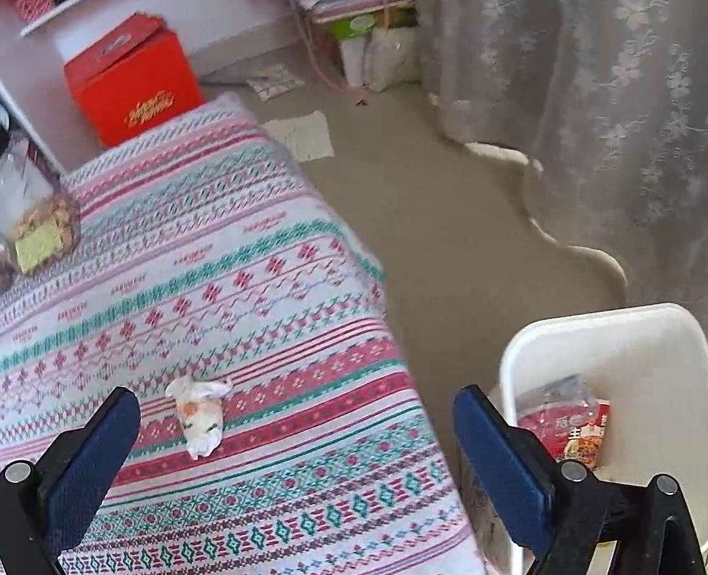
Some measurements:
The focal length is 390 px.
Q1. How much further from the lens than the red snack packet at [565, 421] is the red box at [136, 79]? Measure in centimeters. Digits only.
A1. 25.5

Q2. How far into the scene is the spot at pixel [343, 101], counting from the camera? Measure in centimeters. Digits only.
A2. 85.1

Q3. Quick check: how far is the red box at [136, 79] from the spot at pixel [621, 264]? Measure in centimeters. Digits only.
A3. 97.9

